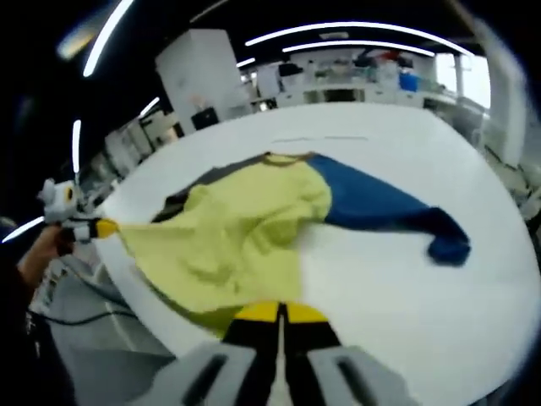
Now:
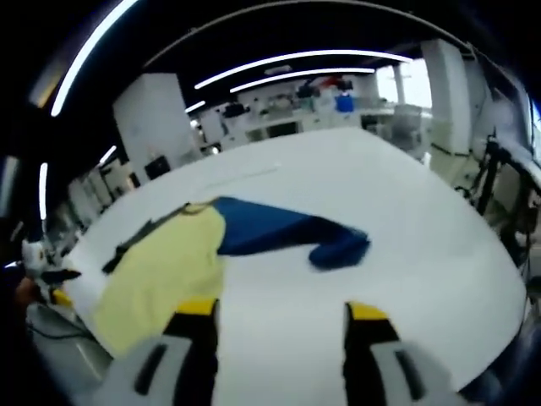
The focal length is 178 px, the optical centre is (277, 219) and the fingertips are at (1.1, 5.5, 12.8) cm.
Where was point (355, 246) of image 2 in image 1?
[466, 247]
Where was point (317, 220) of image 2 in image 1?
[438, 212]
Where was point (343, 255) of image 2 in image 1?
[456, 254]
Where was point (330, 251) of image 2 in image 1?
[450, 248]
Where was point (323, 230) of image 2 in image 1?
[440, 223]
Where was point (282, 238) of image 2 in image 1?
[397, 220]
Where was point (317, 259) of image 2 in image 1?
[437, 253]
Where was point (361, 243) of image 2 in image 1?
[468, 245]
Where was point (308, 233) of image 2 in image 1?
[424, 222]
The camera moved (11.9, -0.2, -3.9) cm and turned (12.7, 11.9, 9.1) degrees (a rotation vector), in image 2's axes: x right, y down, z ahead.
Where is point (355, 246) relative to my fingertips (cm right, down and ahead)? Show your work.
Same point in image 1: (466, 247)
Lens distortion: too large to triangulate
Estimated depth ≈ 20.9 cm
Right of the camera ≈ 10.0 cm
Down from the camera ≈ 3.4 cm
From the fingertips = (right, down, depth) - fingertips = (10.0, 3.4, 20.9) - (1.1, 5.5, 12.8) = (8.9, -2.1, 8.1) cm
Between the fingers? no
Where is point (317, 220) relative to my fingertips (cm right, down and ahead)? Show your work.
Same point in image 1: (438, 212)
Lens distortion: too large to triangulate
Estimated depth ≈ 23.5 cm
Right of the camera = (x - centre x) × depth / focal length = (317 - 277) × 23.5 / 178 = 5.3 cm
Down from the camera = (y - centre y) × depth / focal length = (220 - 219) × 23.5 / 178 = 0.1 cm
From the fingertips = (right, down, depth) - fingertips = (5.3, 0.1, 23.5) - (1.1, 5.5, 12.8) = (4.2, -5.4, 10.7) cm
Between the fingers? no
